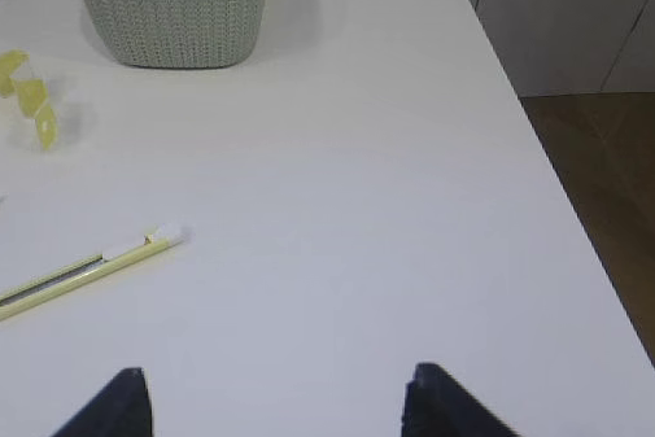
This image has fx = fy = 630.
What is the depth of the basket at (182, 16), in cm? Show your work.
Physical span ≈ 13.4 cm
Edge pixels: (91, 16), (261, 16)
Span in the image = 261 - 91 = 170 px
Depth = focal length * physical span / span in the image = 630 * 13.4 / 170 = 49.7 cm
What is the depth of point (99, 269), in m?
0.40
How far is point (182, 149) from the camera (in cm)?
47.9
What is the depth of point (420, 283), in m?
0.41
